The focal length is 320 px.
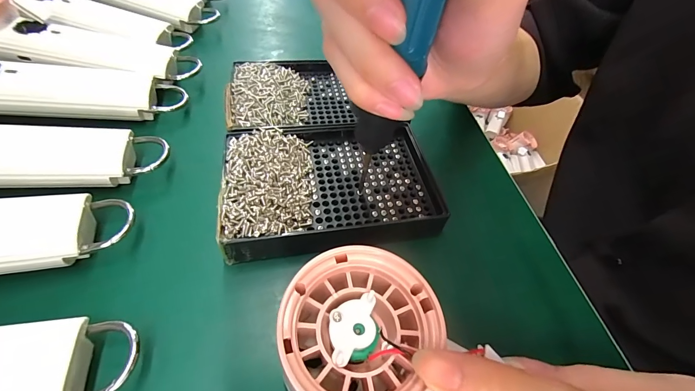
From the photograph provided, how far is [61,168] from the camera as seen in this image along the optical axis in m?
0.21

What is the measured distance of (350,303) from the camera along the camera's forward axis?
0.435ft

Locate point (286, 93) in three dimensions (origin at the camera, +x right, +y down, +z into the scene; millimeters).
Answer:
(-49, -82, 256)

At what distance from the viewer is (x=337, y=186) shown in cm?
21.4

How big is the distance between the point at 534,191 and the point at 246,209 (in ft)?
0.90

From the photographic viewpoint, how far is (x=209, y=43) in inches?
12.94

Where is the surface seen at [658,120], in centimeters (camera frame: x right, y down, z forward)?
(20.5, -5.0, 21.1)

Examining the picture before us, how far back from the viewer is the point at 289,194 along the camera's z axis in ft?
0.65

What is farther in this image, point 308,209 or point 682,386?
point 308,209

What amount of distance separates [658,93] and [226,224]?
28.6 centimetres

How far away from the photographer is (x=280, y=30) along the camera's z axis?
36.0cm

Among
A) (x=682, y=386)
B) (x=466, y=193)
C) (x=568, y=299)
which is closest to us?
(x=682, y=386)

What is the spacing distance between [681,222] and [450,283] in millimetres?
141

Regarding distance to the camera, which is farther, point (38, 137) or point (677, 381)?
point (38, 137)

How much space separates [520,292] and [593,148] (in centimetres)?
15.4

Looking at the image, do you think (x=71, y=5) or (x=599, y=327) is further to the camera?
(x=71, y=5)

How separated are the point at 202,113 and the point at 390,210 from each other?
18.0 cm

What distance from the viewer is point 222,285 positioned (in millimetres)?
191

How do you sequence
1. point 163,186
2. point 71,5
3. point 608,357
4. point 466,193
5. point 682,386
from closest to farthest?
point 682,386
point 608,357
point 163,186
point 466,193
point 71,5

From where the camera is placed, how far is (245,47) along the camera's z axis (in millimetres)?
336

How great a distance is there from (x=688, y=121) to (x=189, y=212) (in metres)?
0.31

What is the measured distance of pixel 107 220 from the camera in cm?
19.9

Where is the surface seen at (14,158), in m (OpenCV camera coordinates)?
(-0.210, -0.024, 0.202)
